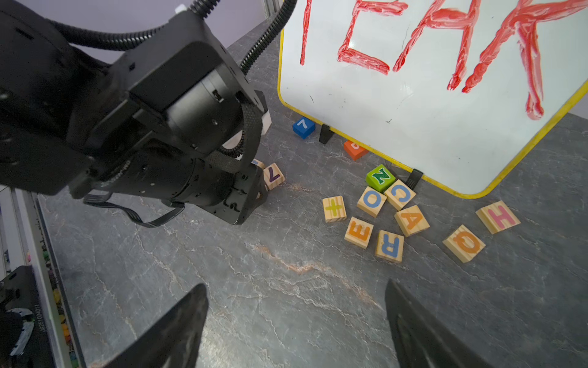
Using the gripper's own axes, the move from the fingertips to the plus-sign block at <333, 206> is 2.1 inches to the right, 2.9 inches down and 7.2 inches forward.
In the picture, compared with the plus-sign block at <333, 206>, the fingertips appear lower.
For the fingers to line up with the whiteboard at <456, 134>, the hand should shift 7.4 inches to the right.
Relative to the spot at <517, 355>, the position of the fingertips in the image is higher.
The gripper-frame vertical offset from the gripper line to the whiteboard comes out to 0.9 inches up.
